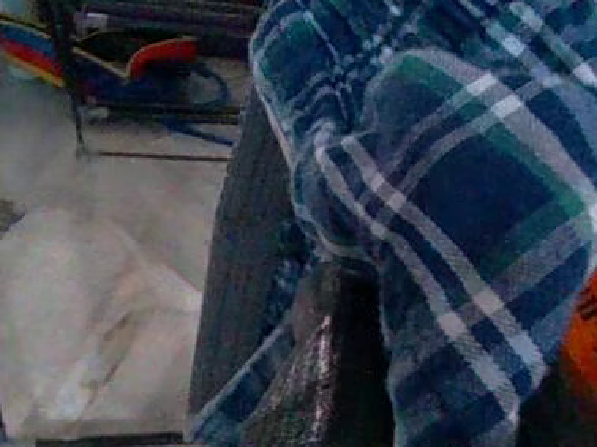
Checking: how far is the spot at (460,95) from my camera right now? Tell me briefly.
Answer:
The spot at (460,95) sits about 0.061 m away.
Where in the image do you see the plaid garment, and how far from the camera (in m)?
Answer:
(457,155), 0.058 m
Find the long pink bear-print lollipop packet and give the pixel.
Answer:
I can't spot any long pink bear-print lollipop packet.
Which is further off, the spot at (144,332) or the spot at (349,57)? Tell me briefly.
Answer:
The spot at (144,332), by depth.
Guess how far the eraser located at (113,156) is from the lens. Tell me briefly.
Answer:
This photo doesn't show any eraser.
